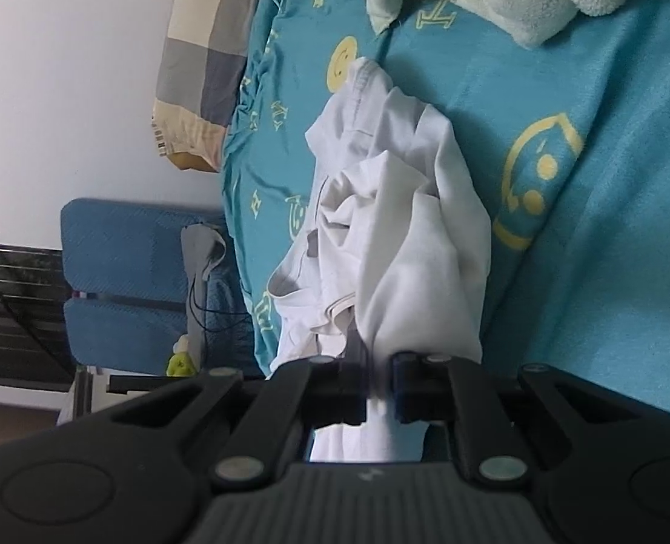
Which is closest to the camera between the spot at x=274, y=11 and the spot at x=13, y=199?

spot at x=274, y=11

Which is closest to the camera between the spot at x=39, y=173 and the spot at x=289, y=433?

spot at x=289, y=433

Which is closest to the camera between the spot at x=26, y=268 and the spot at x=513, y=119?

spot at x=513, y=119

